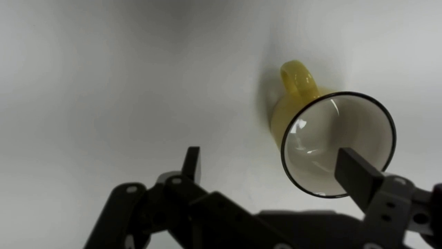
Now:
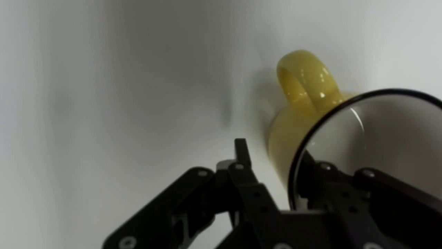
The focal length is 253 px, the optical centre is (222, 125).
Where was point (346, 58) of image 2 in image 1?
[331, 61]
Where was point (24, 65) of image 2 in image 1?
[100, 63]
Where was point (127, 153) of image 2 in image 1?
[170, 127]
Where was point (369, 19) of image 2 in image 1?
[349, 32]
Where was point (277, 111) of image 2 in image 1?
[278, 99]
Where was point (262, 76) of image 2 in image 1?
[268, 73]
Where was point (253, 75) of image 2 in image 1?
[262, 72]
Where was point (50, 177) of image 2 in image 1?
[116, 143]
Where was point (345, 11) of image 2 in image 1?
[332, 26]
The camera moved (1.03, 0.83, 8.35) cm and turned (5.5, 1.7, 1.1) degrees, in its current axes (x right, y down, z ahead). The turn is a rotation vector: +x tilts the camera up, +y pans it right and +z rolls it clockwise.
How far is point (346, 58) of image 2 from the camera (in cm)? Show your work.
Same point in image 1: (331, 61)
Lens distortion: small
With the camera's turn undone = (331, 61) rotated by (-5.5, -1.7, -1.1) degrees = (319, 85)
Disparity in x = 319 - 346 = -27 px
Pixels from centre = 319 - 222 = 97 px
Depth = (focal length * move right - pixels from centre * move ahead) / disparity = (253 * 1.03 - 97 * 8.35) / (-27) = (260.59 - 809.95) / (-27) = -549.36 / (-27) = 20.3 cm
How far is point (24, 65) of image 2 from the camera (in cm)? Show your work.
Same point in image 1: (100, 63)
Lens distortion: small
With the camera's turn undone = (100, 63) rotated by (-5.5, -1.7, -1.1) degrees = (92, 90)
Disparity in x = 92 - 24 = 68 px
Pixels from centre = 92 - 222 = -130 px
Depth = (focal length * move right - pixels from centre * move ahead) / disparity = (253 * 1.03 - (-130) * 8.35) / 68 = (260.59 - (-1085.5)) / 68 = 1346.09 / 68 = 19.8 cm
